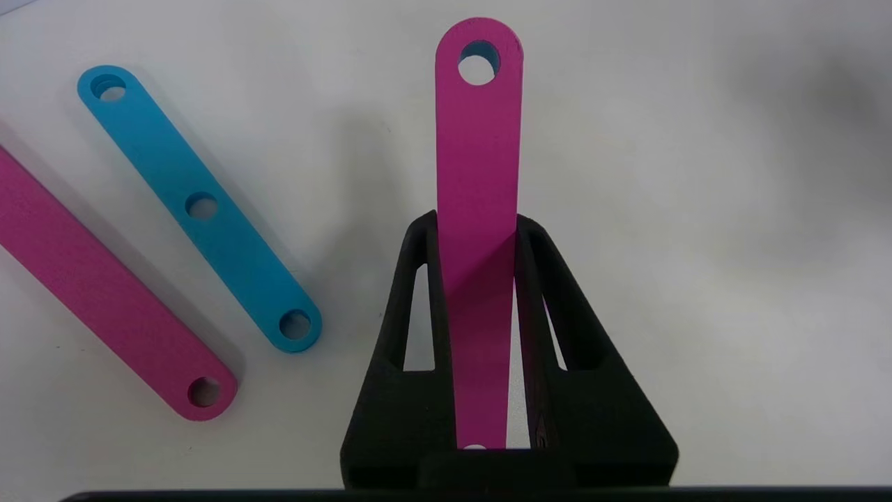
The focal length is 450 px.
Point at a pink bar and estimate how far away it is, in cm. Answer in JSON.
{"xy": [478, 160], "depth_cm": 11.2}
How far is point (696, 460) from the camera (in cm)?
18.7
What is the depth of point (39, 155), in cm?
14.7
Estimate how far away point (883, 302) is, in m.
0.243
